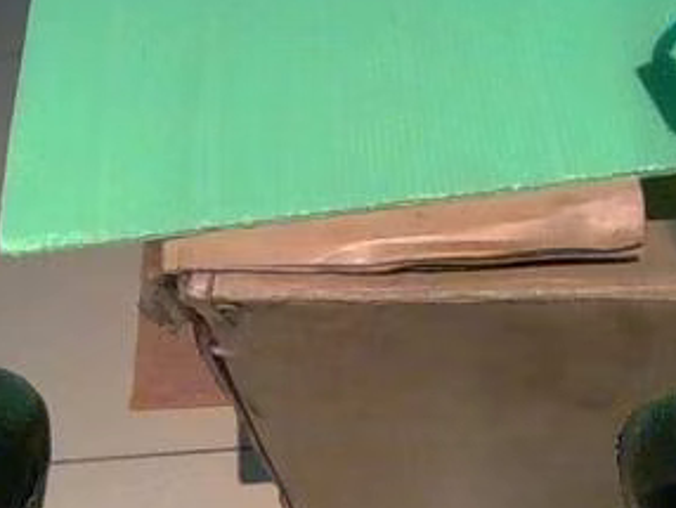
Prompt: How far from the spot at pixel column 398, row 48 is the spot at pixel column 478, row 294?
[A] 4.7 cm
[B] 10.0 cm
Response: B

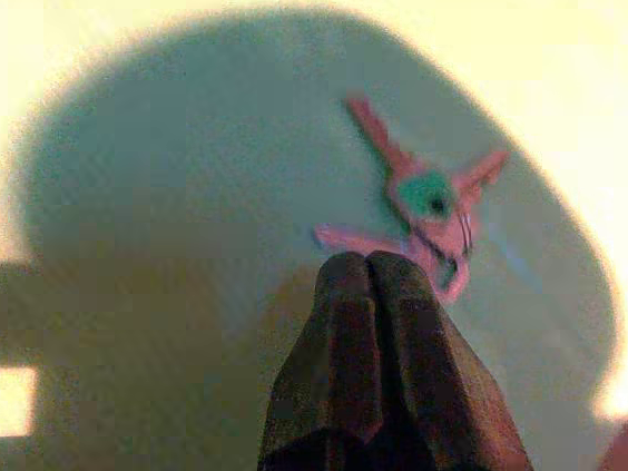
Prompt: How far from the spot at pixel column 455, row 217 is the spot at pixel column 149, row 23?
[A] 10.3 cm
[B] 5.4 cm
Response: A

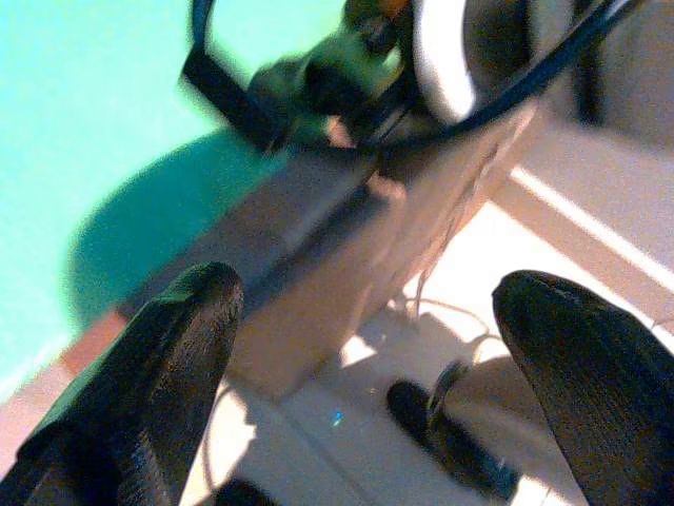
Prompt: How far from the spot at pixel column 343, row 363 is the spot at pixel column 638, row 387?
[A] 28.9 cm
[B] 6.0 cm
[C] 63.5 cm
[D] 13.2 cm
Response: C

